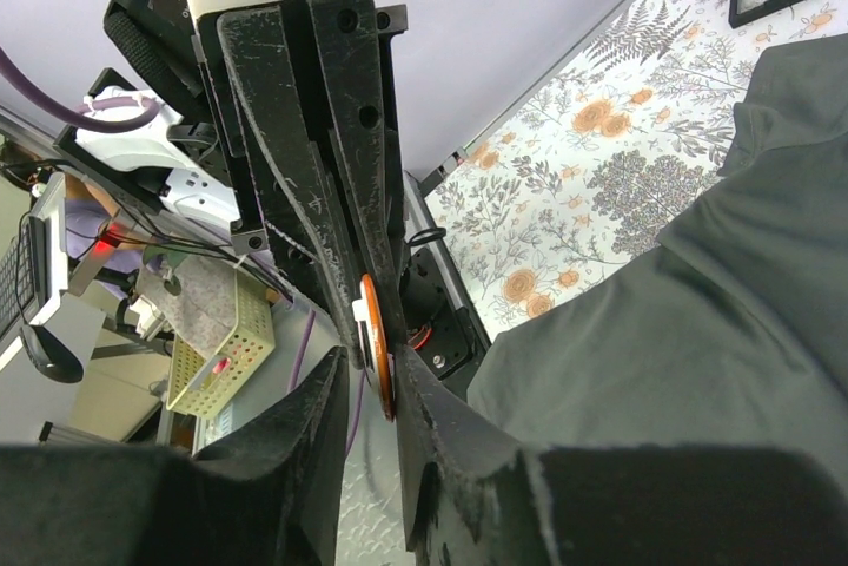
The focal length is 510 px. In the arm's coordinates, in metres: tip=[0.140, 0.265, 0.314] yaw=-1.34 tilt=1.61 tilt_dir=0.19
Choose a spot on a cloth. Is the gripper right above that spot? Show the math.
Cloth: pixel (703, 353)
Going straight down, the gripper lands at: (726, 556)
Error right in the picture ≈ 0.041 m, ignoring height (the point only appears left of the landing spot because of the viewpoint)
Error up in the picture ≈ 0.130 m
Picture right, in the arm's axes = (cos(yaw), sin(yaw)) = (cos(-1.34), sin(-1.34)) = (0.229, -0.973)
Picture up, in the arm's axes = (-sin(yaw), cos(yaw)) = (0.973, 0.229)
Move = error right * picture right + error up * picture up = 0.041 * (0.229, -0.973) + 0.130 * (0.973, 0.229) = (0.136, -0.010) m
Goal = tip + move = (0.140, 0.265) + (0.136, -0.010) = (0.276, 0.255) m
Distance to move = sqrt(0.136^2 + (-0.010)^2) = 0.136 m
Lined up (within 0.02 m)? 0.136 >= 0.02, so no
